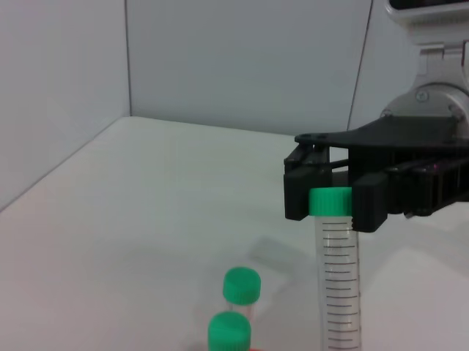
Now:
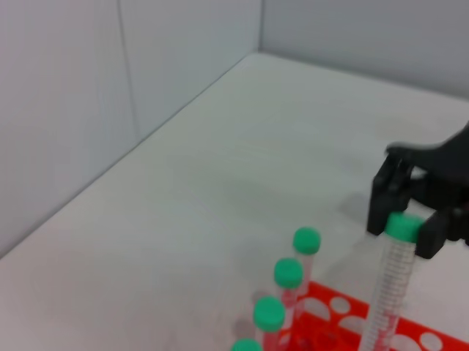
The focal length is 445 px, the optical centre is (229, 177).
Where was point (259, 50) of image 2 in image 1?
[130, 114]
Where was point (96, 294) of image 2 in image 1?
out of view
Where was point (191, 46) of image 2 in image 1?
[50, 101]
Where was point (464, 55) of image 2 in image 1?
[334, 101]
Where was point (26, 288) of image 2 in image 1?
out of view
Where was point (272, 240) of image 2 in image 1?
[183, 311]
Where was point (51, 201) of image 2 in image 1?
out of view
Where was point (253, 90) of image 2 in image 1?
[130, 151]
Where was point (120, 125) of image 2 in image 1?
out of view
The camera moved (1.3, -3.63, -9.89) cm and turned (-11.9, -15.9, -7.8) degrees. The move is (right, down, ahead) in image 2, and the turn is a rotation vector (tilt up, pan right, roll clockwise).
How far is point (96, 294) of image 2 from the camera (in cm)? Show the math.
Same point in image 1: out of view, so can't triangulate
Depth by eye ≈ 43.9 cm
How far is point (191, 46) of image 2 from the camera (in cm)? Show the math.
Same point in image 1: (50, 101)
Lens distortion: small
Without the rotation = (50, 101) rotated by (11.9, 15.9, 7.8) degrees = (193, -6)
Shift in y = -6 - 46 = -52 px
Pixels from centre = -6 - 177 = -183 px
Depth = (focal length × move down - pixels from centre × move ahead) / shift = (445 × (-3.63) - (-183) × (-9.89)) / (-52) = (-1615.35 - 1809.87) / (-52) = -3425.22 / (-52) = 65.9 cm
